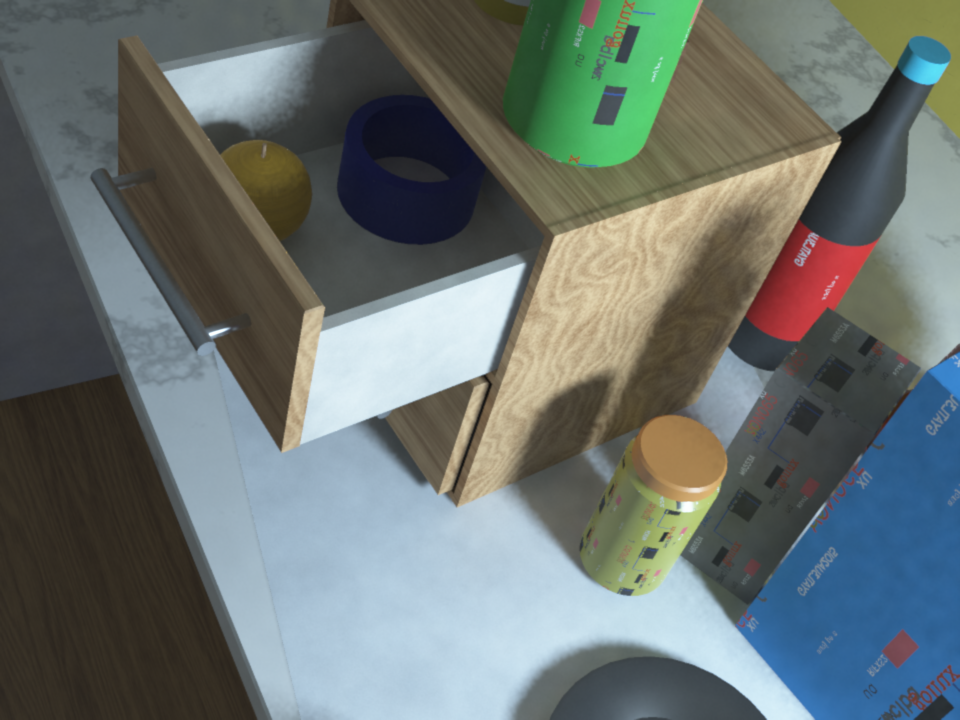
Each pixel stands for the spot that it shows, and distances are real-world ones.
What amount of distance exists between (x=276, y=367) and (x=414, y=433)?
22.0 cm

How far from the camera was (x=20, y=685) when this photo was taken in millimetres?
1483

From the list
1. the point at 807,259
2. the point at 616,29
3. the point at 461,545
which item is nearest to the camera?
the point at 616,29

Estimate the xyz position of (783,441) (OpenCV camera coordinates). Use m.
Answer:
(0.190, 0.051, 0.815)

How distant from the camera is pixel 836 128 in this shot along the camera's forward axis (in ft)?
4.30

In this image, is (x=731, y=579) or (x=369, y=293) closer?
(x=369, y=293)

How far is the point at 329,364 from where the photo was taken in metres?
0.71

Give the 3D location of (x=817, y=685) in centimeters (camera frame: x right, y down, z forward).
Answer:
(22.3, 21.6, 86.1)

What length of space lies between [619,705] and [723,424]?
0.27 m

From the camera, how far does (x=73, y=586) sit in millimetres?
1573

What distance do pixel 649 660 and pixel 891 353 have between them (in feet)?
0.83

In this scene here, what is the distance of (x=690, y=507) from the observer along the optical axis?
0.82 m

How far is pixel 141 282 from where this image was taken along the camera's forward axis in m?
0.99

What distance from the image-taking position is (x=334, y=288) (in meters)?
0.84

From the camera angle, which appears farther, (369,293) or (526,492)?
(526,492)

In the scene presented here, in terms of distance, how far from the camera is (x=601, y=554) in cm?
88.4

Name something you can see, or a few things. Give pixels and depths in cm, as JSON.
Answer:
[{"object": "jar", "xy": [653, 504], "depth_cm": 82.0}]

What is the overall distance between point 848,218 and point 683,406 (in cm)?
19.4
